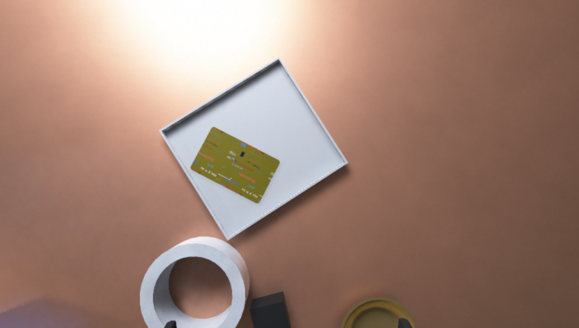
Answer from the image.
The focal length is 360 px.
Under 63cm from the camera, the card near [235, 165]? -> Yes.
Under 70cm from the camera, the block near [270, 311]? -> Yes.
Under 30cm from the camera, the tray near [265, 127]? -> No.
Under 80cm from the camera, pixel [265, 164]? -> Yes.
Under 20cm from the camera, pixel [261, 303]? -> No.
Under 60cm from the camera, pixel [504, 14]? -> Yes.
